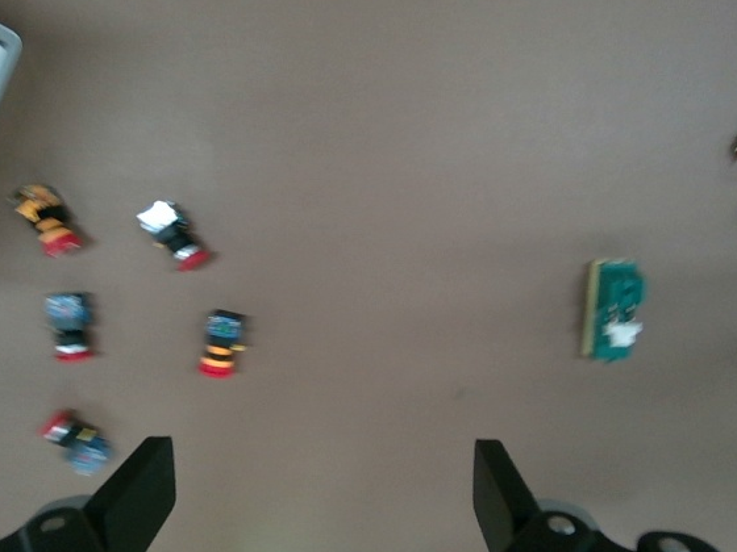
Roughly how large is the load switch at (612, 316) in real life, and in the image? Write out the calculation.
Physical size: about 12.6 cm
Endpoints: (609, 361), (618, 259)
Apparent size = sqrt((618 - 609)^2 + (361 - 259)^2) = 102 px
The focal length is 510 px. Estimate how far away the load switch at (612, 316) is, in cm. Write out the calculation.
Depth = focal length * physical size / apparent size = 510 * 12.6 / 102 = 63.0 cm
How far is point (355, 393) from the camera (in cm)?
64.0
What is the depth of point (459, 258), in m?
0.620
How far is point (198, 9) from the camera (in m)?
0.553
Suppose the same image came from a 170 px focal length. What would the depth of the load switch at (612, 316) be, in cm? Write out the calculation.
Depth = focal length * physical size / apparent size = 170 * 12.6 / 102 = 21.0 cm
